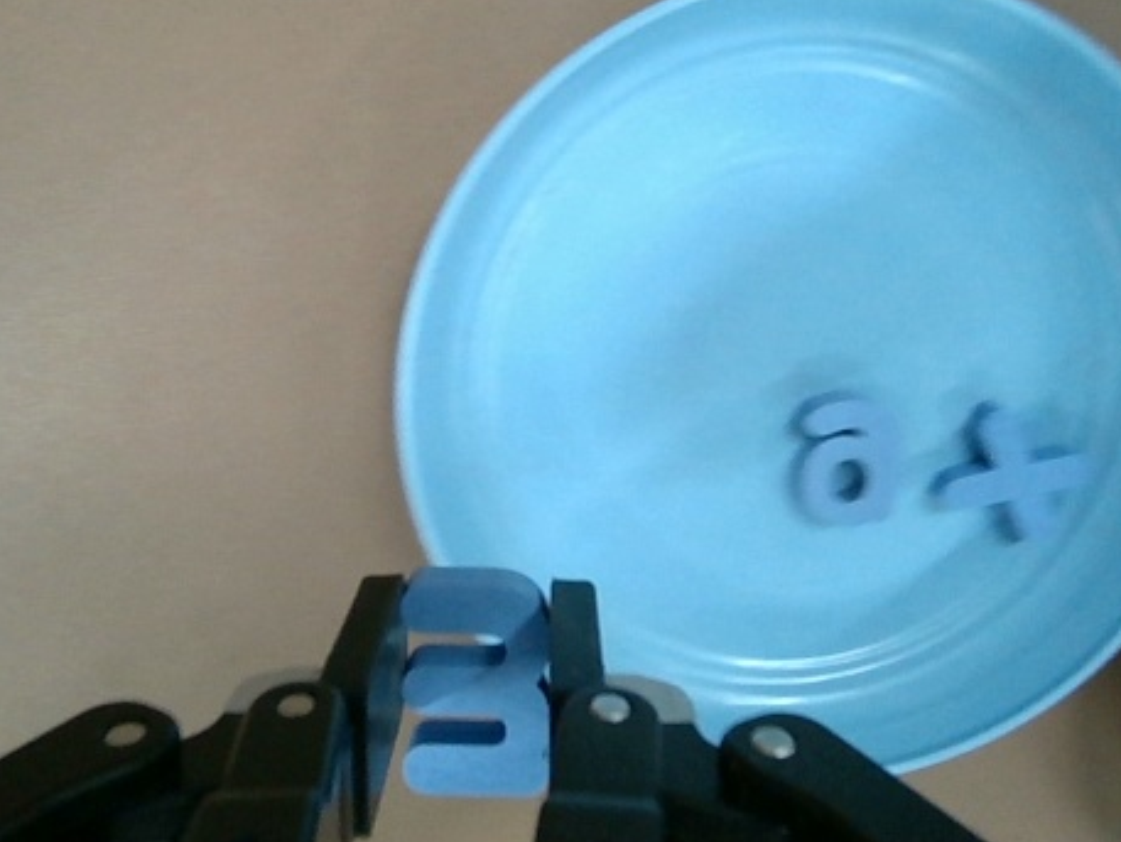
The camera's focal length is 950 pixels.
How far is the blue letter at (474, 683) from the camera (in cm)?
15.0
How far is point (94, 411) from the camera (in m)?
0.243
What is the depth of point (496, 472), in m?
0.237
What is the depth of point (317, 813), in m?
0.093
